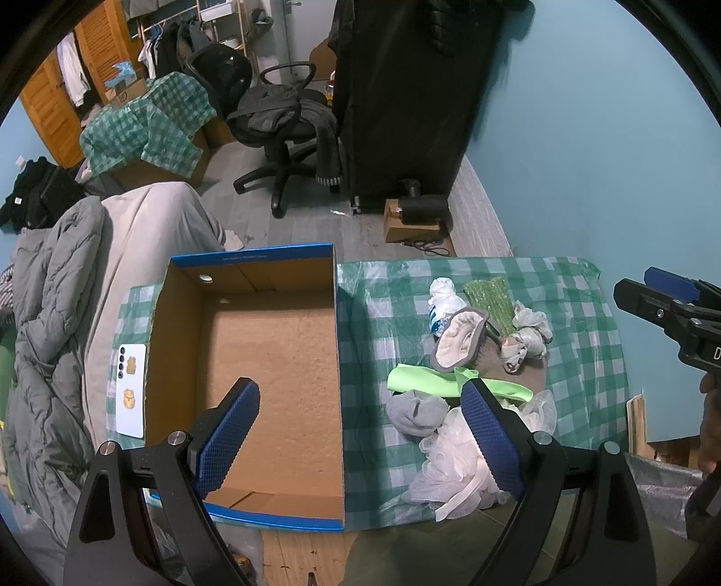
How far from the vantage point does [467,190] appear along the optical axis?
102.2 centimetres

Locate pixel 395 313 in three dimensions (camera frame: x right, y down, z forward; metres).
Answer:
(0.052, 0.015, 0.395)

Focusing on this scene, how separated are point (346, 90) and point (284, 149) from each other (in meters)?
0.579

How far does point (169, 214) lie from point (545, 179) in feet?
4.057

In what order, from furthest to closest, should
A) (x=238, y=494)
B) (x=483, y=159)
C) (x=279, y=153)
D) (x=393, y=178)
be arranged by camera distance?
(x=279, y=153) > (x=393, y=178) > (x=483, y=159) > (x=238, y=494)

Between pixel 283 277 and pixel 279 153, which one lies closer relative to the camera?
pixel 283 277

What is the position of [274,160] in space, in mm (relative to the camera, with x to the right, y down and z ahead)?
(-454, -768, 1304)

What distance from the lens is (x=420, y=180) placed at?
1.121 meters

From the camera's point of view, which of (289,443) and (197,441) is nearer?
(197,441)

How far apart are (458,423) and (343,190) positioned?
137.5cm

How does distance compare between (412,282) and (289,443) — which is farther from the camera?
(412,282)

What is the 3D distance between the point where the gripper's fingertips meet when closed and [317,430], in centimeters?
24.5

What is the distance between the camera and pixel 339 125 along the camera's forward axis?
1.040 meters

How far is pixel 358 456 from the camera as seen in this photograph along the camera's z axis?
317mm

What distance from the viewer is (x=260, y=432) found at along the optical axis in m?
0.326

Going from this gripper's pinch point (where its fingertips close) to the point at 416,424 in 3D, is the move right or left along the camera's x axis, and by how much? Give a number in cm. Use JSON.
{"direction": "right", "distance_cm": 6.2}

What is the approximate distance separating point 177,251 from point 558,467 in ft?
3.711

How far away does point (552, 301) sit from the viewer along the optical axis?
402mm

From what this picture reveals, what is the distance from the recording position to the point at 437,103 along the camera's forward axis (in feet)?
2.475

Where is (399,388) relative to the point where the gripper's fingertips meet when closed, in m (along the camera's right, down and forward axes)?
(0.048, 0.066, 0.182)

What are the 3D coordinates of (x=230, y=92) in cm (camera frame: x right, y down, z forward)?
(-59.5, -97.3, 89.7)

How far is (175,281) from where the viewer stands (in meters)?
0.314

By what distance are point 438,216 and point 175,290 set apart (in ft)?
3.623

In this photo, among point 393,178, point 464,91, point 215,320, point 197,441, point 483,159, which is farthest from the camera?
point 393,178

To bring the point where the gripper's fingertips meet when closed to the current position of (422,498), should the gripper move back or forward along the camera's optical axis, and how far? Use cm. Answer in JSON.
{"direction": "forward", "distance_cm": 9.1}

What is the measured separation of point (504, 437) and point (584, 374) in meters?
0.457

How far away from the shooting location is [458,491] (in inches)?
8.25
